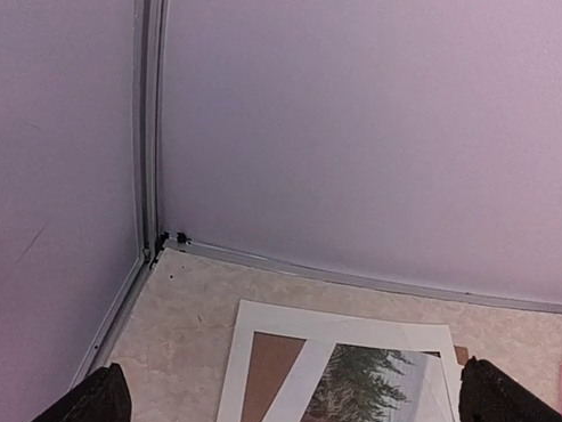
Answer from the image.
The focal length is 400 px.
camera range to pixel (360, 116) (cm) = 49
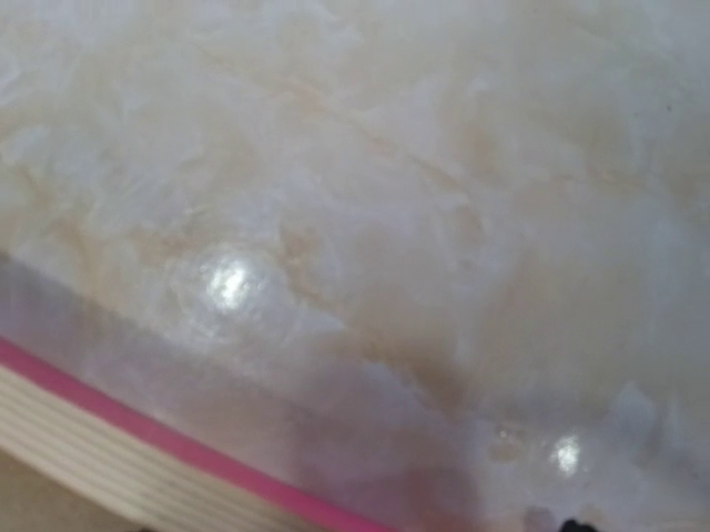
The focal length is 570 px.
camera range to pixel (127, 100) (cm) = 12
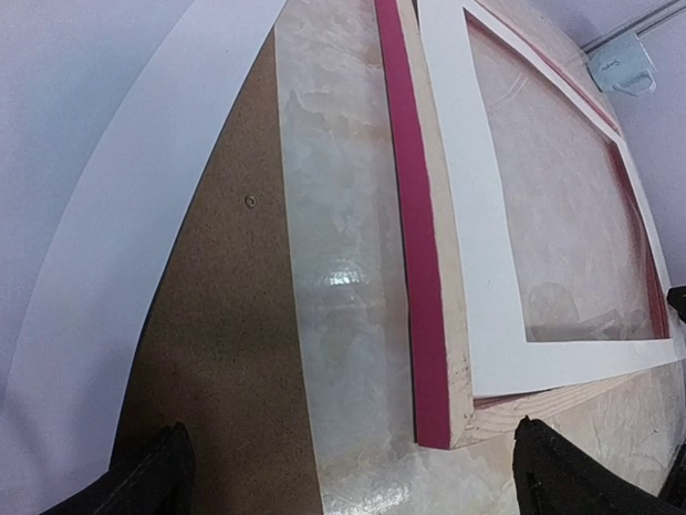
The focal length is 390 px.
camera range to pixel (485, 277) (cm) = 18
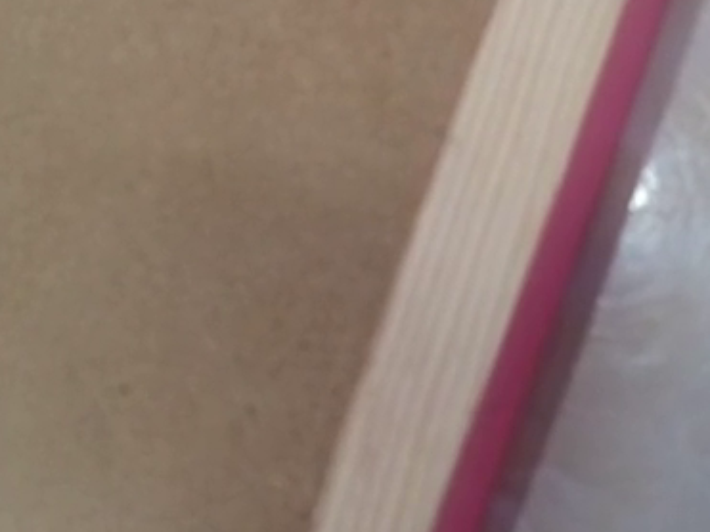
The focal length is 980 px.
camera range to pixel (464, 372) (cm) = 12
